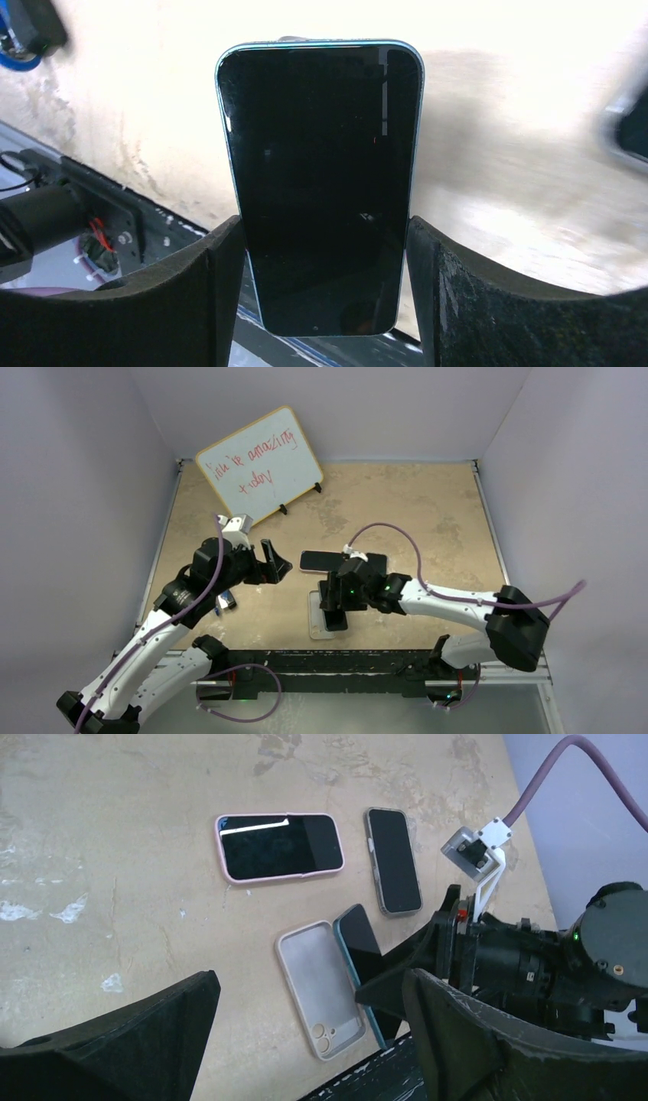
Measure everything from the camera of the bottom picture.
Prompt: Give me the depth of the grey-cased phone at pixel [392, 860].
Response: 45.6 cm.

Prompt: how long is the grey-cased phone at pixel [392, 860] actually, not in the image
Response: 15.2 cm.

